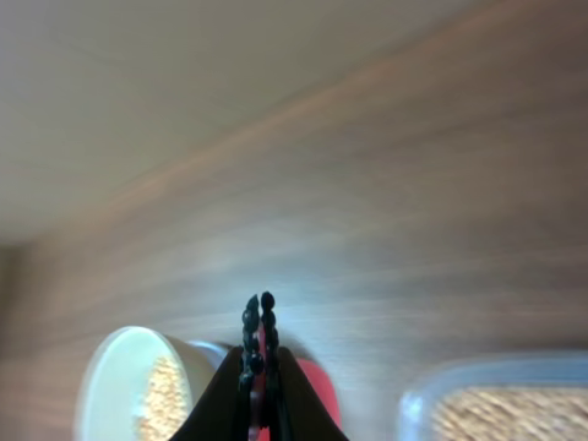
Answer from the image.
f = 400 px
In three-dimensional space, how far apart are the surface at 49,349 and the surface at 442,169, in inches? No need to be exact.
approximately 29 in
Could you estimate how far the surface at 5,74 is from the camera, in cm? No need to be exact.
approximately 39 cm
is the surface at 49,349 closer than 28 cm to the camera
no
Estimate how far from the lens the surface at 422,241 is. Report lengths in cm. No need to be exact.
approximately 33 cm
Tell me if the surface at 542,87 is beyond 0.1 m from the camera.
yes
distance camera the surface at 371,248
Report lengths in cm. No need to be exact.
approximately 35 cm
